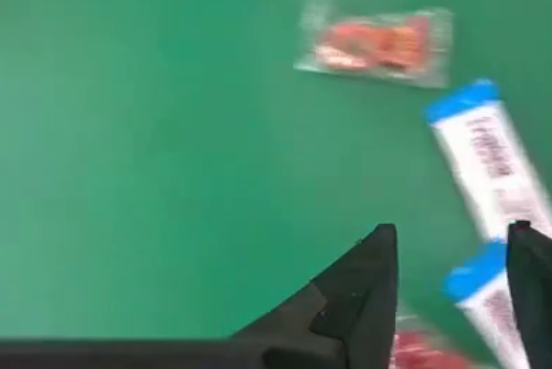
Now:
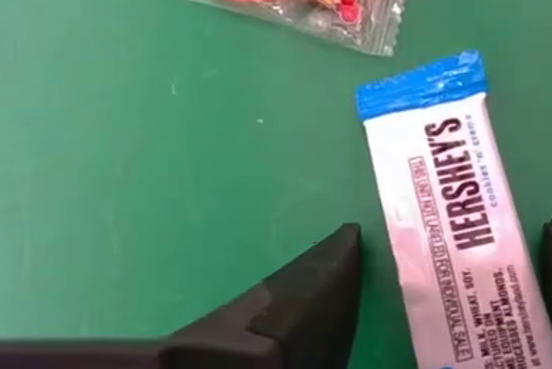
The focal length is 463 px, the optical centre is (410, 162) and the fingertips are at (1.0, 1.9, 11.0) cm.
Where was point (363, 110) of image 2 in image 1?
[436, 119]
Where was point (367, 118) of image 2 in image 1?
[436, 120]
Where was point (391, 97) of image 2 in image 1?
[448, 107]
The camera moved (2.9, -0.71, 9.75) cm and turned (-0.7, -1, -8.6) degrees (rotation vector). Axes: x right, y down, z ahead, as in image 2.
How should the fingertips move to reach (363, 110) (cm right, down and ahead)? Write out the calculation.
Match in image 1: (436, 119)
Lens distortion: small
Without the rotation = (436, 119) rotated by (0.7, 1, 8.6) degrees = (451, 118)
Parallax in x = 451 - 363 = 88 px
Pixels from centre = 451 - 410 = 41 px
Depth = (focal length * move right - pixels from centre * move ahead) / parallax = (463 * 2.9 - 41 * 9.75) / 88 = (1342.7 - 399.75) / 88 = 942.95 / 88 = 10.7 cm
Right of the camera = (x - centre x) * depth / focal length = (363 - 410) * 10.7 / 463 = -1.1 cm
Down from the camera = (y - centre y) * depth / focal length = (110 - 162) * 10.7 / 463 = -1.2 cm
From the fingertips = (right, down, depth) - fingertips = (-1.1, -1.2, 10.7) - (1.0, 1.9, 11.0) = (-2.1, -3.1, -0.3) cm
Would closing now pinch that exact spot? no
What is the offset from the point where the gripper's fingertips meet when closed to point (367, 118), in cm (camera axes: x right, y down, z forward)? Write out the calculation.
Match in image 1: (436, 120)
Lens distortion: small
Without the rotation = (436, 120) rotated by (0.7, 1, 8.6) degrees = (451, 119)
Parallax in x = 451 - 367 = 84 px
Pixels from centre = 451 - 410 = 41 px
Depth = (focal length * move right - pixels from centre * move ahead) / parallax = (463 * 2.9 - 41 * 9.75) / 84 = (1342.7 - 399.75) / 84 = 942.95 / 84 = 11.2 cm
Right of the camera = (x - centre x) * depth / focal length = (367 - 410) * 11.2 / 463 = -1.0 cm
Down from the camera = (y - centre y) * depth / focal length = (118 - 162) * 11.2 / 463 = -1.1 cm
From the fingertips = (right, down, depth) - fingertips = (-1.0, -1.1, 11.2) - (1.0, 1.9, 11.0) = (-2.0, -3.0, 0.2) cm
Would closing now pinch that exact spot? no
